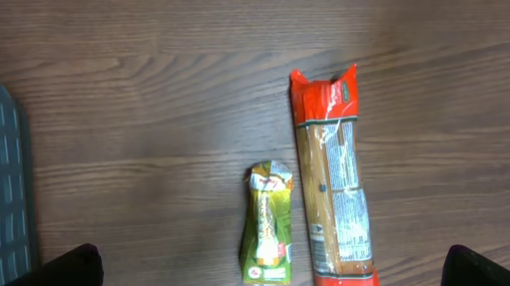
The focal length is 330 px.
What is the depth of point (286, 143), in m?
0.412
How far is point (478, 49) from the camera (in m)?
0.454
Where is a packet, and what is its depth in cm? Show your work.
Location: (323, 99)
Edge pixels: (304, 199), (364, 192)
Apparent size = √((364 - 304)² + (199 - 192)²) = 60 px
Real size ≈ 6.9 cm
Distance = focal length × real size / apparent size = 330 × 6.9 / 60 = 38.0 cm
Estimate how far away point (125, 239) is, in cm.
38.2
